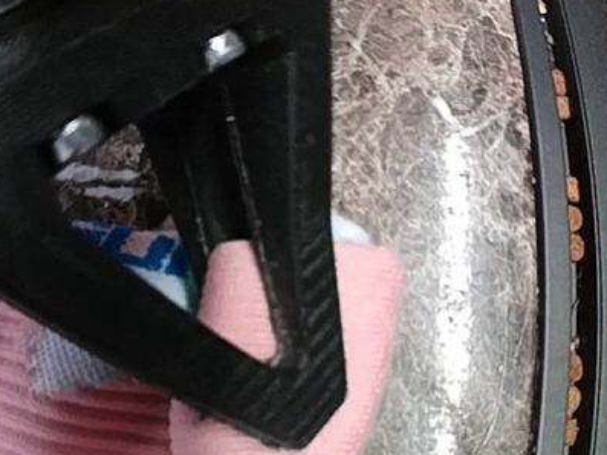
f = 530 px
- What is the distance between the camera and point (x=318, y=399)?
A: 51 millimetres
B: 84 millimetres
- B
- Point (x=584, y=373) and point (x=207, y=315): distance?
A: 630 millimetres
B: 349 millimetres
C: 194 millimetres
D: 107 millimetres
- D
- So how far away from us is point (x=447, y=54) in this picture?
A: 71 millimetres
B: 150 millimetres
C: 315 millimetres
D: 663 millimetres
- B
- What's the z-distance of point (x=124, y=411) from the camera?
A: 25 millimetres
B: 101 millimetres
C: 50 millimetres
- B
- Next: point (x=584, y=373) or point (x=207, y=315), which is closer to the camera?
A: point (x=207, y=315)
B: point (x=584, y=373)
- A
- I want to know how far point (x=526, y=431) is from the camera.
A: 183 millimetres
B: 53 millimetres
C: 121 millimetres
D: 80 millimetres
- C
- Where along the depth axis is point (x=500, y=37), counting from the camera?
A: 217 millimetres
B: 152 millimetres
C: 310 millimetres
D: 442 millimetres
- B
